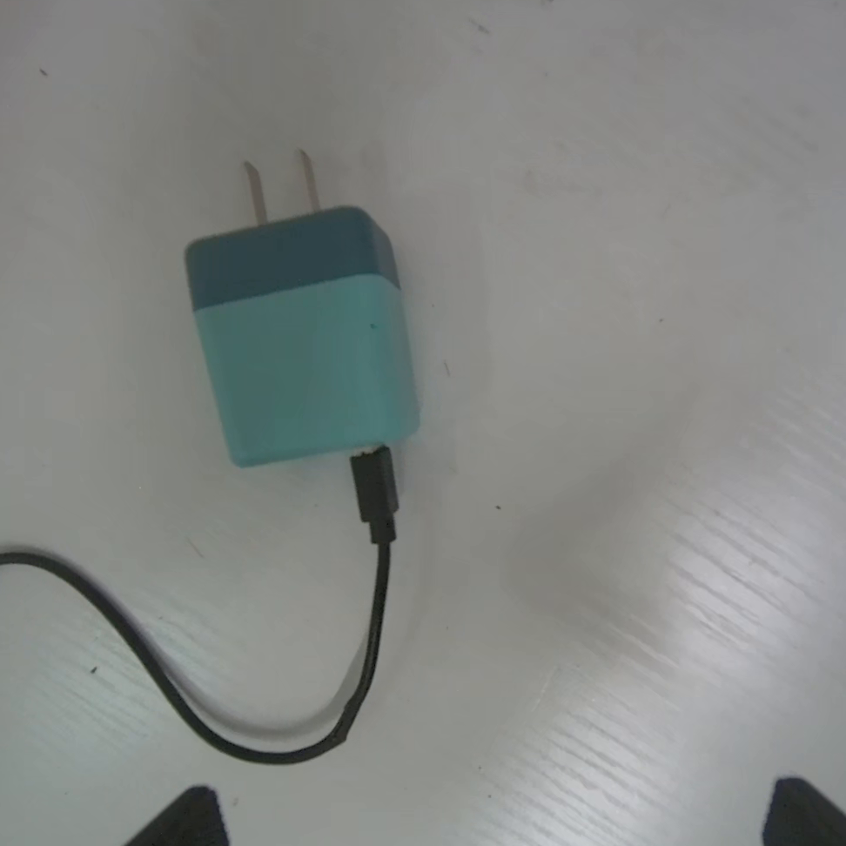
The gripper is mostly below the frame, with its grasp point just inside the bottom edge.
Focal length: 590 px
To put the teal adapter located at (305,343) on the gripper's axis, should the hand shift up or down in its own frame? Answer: up
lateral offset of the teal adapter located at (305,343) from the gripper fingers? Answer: left: 0.041 metres
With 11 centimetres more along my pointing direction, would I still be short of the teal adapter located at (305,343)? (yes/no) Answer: no
